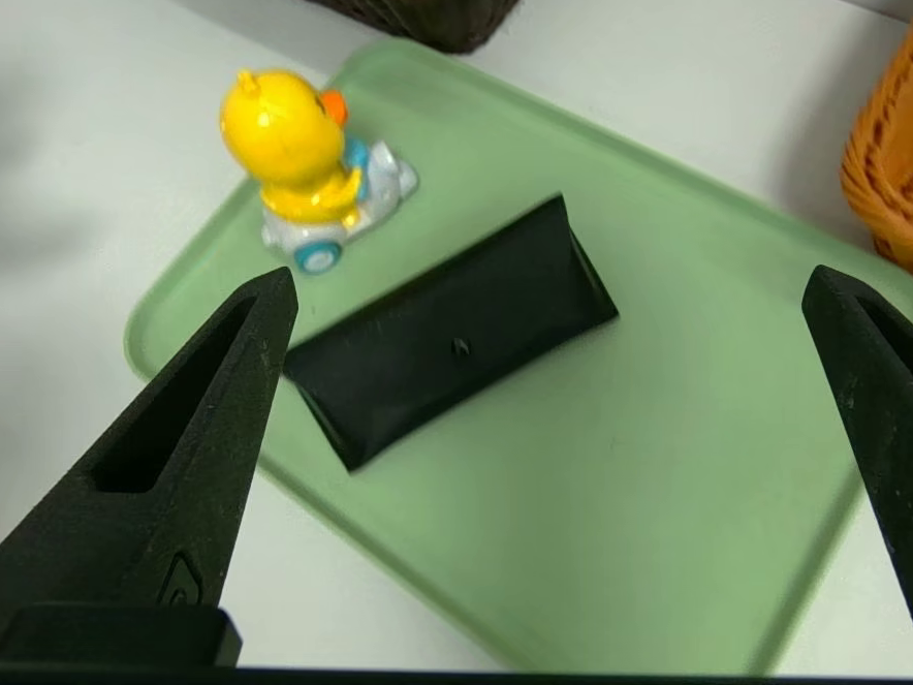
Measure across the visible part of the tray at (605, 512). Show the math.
Actual size ≈ 27.4 cm
Edges: (445, 612), (659, 156)
Apparent size = √((659 − 445)² + (612 − 156)²) = 504 px
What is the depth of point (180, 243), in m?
0.42
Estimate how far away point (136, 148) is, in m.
0.46
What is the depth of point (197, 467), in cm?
7.8
